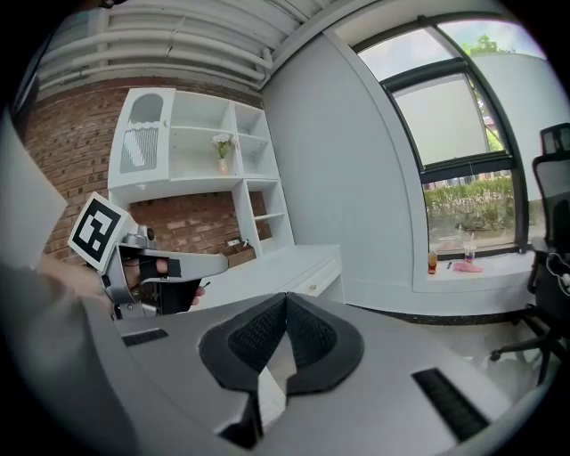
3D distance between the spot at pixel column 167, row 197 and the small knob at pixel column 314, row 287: 41.2 inches
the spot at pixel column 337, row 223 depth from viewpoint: 42.0 inches
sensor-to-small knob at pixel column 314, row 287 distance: 21.7 inches
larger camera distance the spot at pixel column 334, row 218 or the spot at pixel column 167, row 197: The spot at pixel column 334, row 218
